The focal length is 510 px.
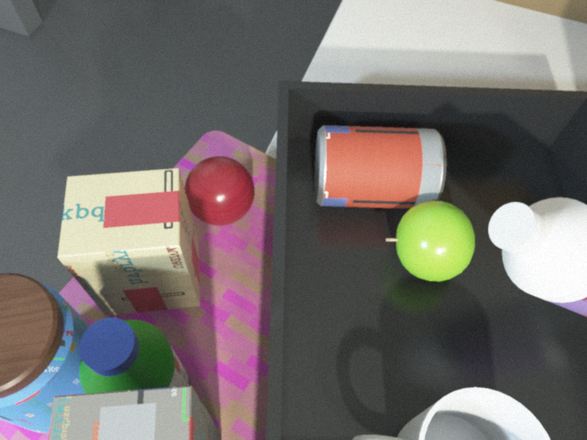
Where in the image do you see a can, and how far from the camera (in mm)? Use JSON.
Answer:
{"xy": [378, 166], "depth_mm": 437}

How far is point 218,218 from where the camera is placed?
0.445 meters

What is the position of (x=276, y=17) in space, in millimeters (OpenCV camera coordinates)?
(-52, -638, 1599)

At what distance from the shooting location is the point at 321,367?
1.363 feet

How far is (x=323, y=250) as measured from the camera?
18.50 inches

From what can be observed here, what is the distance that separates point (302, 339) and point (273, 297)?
77 mm

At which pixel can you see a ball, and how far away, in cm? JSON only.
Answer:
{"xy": [219, 191], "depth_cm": 43.3}

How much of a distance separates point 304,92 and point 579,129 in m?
0.268

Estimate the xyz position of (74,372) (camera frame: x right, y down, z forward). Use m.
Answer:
(-0.142, 0.099, 0.330)

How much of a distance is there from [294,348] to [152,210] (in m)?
0.165

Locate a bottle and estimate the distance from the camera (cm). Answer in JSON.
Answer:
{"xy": [545, 249], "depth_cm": 31.2}

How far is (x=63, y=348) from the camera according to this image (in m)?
0.313

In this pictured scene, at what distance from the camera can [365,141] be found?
1.450 feet

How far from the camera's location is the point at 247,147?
0.532 m

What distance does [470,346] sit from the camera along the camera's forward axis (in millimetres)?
429

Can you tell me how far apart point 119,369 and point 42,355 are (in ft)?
0.165

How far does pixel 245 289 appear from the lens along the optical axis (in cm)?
45.1

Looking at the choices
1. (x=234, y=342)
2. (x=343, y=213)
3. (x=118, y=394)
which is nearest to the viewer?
(x=118, y=394)

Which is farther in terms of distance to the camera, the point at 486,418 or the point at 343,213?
the point at 343,213

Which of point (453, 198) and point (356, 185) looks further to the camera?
point (453, 198)
